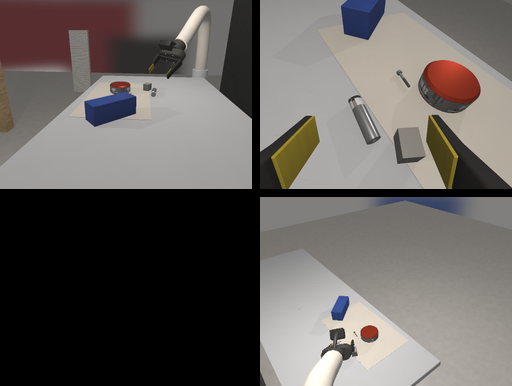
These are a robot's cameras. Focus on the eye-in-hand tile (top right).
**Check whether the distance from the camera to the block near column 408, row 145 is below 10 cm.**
Nope

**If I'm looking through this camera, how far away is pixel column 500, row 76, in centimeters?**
28.1 cm

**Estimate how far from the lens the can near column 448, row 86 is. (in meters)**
0.195 m

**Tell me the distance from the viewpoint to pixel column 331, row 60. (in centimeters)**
24.5 cm

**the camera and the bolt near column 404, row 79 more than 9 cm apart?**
Yep

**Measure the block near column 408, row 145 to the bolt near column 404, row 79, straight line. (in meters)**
0.115 m

